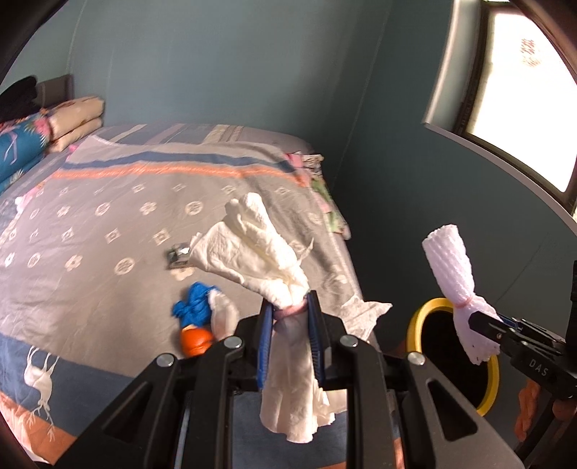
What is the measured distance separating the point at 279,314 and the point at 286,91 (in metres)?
1.621

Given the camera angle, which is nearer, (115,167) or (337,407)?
(337,407)

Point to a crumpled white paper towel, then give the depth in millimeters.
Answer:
(252,248), 117 millimeters

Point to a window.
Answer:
(523, 109)

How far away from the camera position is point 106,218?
1.406ft

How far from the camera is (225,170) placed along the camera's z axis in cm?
69.9

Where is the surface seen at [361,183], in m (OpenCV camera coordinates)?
(0.455, -0.386, 1.292)

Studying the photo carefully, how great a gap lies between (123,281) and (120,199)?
29.6 cm

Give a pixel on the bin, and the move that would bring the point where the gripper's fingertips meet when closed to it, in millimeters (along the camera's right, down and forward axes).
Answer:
(420, 325), offset (229, 104, 187)

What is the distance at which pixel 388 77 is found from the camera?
3.134 ft

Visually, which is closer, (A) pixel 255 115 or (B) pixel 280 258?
(B) pixel 280 258

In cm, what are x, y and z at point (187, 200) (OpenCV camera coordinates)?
(-26.7, -11.9, 53.4)

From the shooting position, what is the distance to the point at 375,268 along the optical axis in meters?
1.039

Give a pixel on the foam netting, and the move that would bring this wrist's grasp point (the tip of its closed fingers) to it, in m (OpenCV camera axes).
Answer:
(451,271), offset (0.142, -0.012, 0.024)

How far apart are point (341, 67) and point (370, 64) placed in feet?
0.743

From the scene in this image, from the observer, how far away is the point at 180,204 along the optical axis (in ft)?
1.705

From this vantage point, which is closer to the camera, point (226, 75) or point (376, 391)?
point (376, 391)

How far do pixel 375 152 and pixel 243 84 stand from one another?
1.018 metres

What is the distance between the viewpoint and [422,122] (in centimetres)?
72.4

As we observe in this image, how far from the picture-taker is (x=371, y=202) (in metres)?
1.151

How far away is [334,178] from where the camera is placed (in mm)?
1748
